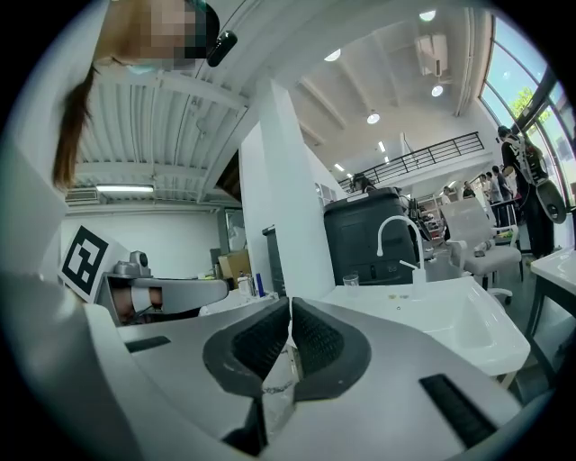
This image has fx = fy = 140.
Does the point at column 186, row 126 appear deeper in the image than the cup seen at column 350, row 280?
yep
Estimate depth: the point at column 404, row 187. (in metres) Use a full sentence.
The distance from the camera to the point at column 404, row 187 is 4.04 meters.
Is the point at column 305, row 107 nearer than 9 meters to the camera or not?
yep
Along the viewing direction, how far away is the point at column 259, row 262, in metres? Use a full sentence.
The photo places the point at column 259, row 262 at a depth of 1.53 meters.
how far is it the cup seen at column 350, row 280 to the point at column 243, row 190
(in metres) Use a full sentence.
The vector from the cup seen at column 350, row 280 to the point at column 243, row 190 has a length of 1.54 meters.
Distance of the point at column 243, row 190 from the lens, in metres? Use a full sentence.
Seen from the camera, the point at column 243, row 190 lies at a depth of 1.61 meters.
